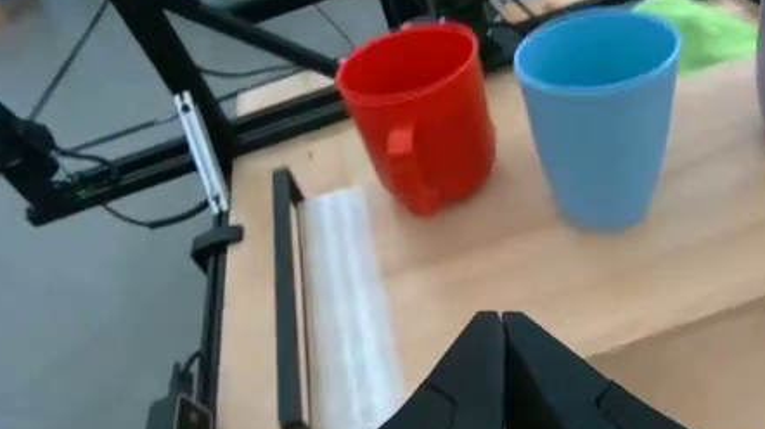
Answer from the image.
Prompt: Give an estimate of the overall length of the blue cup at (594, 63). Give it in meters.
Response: Somewhere around 0.115 m.

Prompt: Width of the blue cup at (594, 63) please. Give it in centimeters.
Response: roughly 6.9 cm

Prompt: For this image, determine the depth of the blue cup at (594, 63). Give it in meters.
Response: Its depth is about 0.303 m.

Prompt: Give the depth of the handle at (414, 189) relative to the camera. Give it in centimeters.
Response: 34.0 cm or so.

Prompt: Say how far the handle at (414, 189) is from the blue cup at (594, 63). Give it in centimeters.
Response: My estimate is 12.6 cm.

